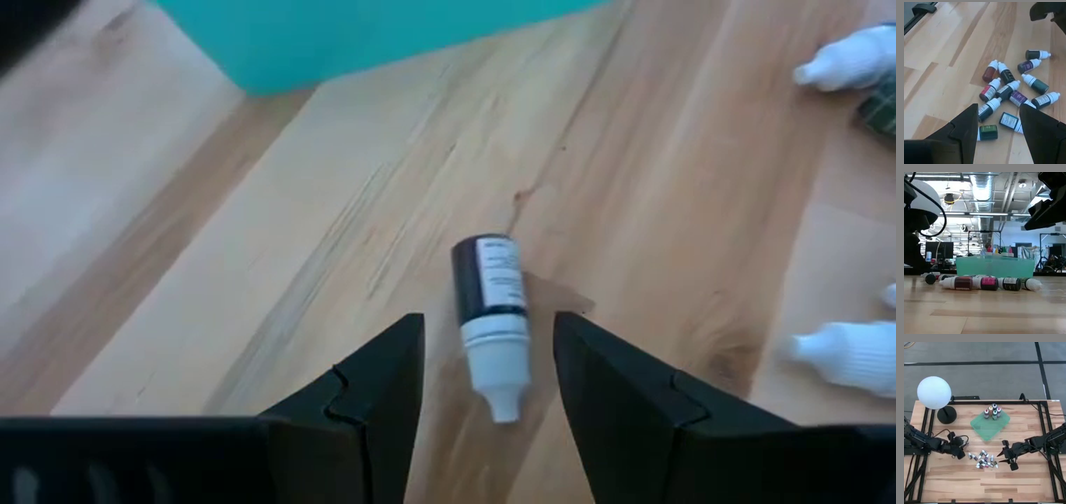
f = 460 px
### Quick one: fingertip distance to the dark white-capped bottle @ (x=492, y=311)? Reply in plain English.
I estimate 0.8cm.

